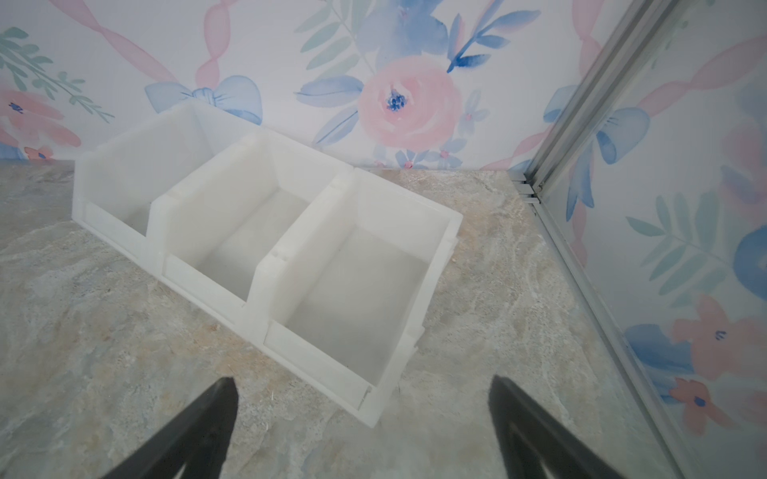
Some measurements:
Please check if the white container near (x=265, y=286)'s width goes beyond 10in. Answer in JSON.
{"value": false}
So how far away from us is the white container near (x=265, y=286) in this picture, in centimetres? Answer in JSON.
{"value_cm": 20.9}
